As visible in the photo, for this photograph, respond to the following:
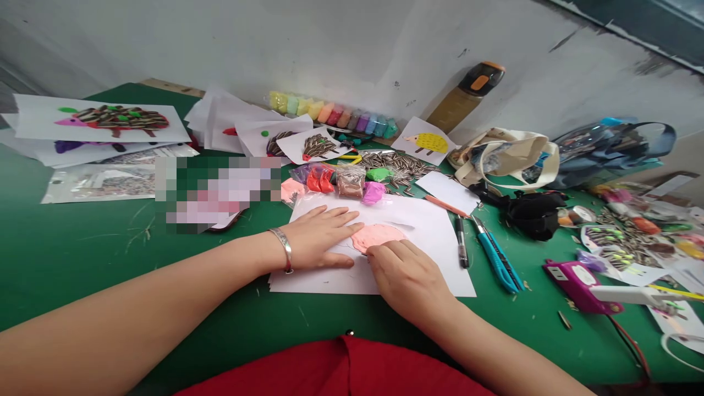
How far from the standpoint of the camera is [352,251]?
0.254 m

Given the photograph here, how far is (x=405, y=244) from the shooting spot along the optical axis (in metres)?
0.227

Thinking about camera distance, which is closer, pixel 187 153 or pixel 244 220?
pixel 244 220

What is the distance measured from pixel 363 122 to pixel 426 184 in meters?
0.252

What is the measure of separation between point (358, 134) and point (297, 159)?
0.233 metres

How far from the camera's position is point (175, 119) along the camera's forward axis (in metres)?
0.293

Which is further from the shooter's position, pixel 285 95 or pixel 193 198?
pixel 285 95

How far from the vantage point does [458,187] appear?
420 mm

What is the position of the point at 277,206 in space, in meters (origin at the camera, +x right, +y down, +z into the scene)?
(-0.129, 0.018, 0.302)

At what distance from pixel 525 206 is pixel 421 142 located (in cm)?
30.2

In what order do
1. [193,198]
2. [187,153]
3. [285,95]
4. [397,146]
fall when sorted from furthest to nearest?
[397,146]
[285,95]
[187,153]
[193,198]

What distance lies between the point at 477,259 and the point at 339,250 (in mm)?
255

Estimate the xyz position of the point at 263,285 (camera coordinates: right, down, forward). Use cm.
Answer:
(-10.5, 14.0, 20.5)

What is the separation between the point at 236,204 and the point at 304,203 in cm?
10.4

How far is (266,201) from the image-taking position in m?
0.290

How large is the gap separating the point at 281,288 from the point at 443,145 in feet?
1.710

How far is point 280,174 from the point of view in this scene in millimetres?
303

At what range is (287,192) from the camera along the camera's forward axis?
0.933 feet

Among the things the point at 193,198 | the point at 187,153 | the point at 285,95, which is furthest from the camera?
the point at 285,95

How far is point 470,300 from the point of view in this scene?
257mm

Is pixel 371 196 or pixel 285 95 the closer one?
pixel 371 196

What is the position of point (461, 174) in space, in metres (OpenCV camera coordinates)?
(0.277, -0.080, 0.426)

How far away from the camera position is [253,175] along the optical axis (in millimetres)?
279
